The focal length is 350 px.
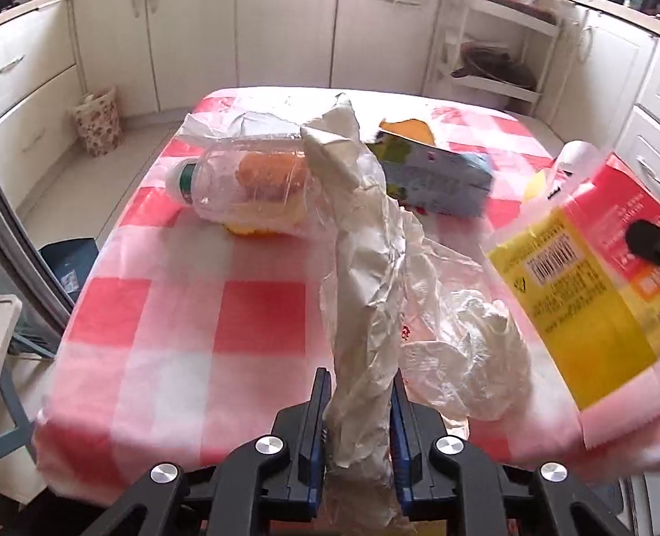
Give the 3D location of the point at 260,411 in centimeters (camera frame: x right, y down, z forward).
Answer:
(-3.7, 7.4, 16.7)

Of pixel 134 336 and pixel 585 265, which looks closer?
pixel 585 265

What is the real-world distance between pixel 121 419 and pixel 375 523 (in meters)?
0.15

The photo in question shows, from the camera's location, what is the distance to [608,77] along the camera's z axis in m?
0.63

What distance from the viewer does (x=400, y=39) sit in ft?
3.53

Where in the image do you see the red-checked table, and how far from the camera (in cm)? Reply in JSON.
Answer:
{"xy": [198, 314], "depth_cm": 20.7}

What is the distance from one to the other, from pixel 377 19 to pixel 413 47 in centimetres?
17.7

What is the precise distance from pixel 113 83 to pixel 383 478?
1668 millimetres

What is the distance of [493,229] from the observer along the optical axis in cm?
28.3

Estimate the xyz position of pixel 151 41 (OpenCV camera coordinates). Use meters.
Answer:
(-0.726, -0.913, 1.031)

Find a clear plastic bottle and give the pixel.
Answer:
(243,190)

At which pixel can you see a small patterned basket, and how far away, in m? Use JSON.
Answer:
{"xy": [97, 120], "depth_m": 1.082}

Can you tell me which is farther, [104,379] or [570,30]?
[570,30]

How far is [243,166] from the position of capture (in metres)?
0.22

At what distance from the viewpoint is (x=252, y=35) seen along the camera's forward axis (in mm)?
1077

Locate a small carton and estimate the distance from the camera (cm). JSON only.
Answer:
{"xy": [435, 179], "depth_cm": 26.7}

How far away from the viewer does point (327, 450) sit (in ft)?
0.28

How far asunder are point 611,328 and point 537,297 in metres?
0.04

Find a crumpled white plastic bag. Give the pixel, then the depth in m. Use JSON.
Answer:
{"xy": [373, 286], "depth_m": 0.093}

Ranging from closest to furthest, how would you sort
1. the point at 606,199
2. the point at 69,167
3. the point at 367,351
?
the point at 367,351
the point at 606,199
the point at 69,167

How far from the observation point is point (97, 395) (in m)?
0.16

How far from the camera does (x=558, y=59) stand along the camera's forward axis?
83.4 centimetres
